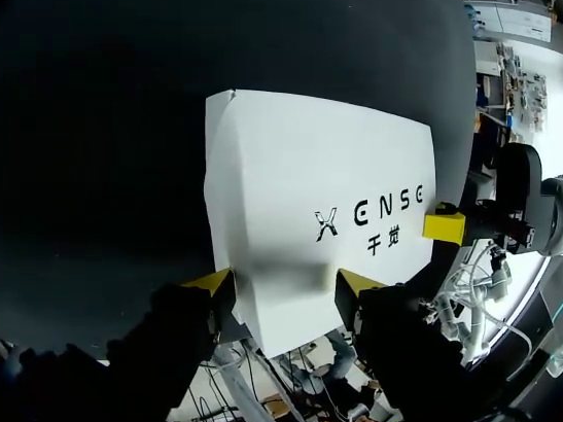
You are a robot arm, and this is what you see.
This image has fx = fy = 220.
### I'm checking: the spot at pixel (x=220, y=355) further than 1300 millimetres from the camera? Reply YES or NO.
NO

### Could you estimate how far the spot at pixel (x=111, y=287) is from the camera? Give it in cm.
11.4 centimetres

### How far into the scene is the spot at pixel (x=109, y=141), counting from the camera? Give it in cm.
8.6 centimetres

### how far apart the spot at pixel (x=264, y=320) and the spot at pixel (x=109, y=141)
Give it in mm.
128 millimetres

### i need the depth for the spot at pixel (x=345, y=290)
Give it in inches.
3.6 inches

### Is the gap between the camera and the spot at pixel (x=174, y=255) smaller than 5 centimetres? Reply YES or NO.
NO

